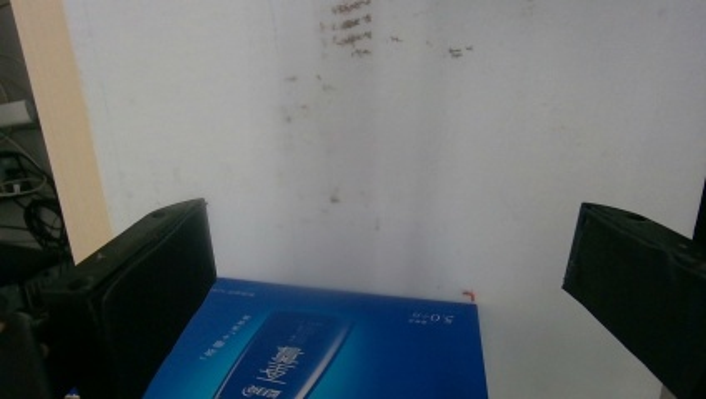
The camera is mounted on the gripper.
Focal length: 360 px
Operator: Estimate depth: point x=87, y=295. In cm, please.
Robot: 5.6 centimetres
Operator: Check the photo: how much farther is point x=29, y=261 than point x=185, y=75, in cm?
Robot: 97.5 centimetres
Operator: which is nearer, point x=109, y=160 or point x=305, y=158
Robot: point x=305, y=158
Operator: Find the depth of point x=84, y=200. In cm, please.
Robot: 39.4 centimetres
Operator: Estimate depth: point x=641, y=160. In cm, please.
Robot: 24.2 centimetres
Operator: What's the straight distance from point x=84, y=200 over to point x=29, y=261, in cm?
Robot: 126.0 centimetres
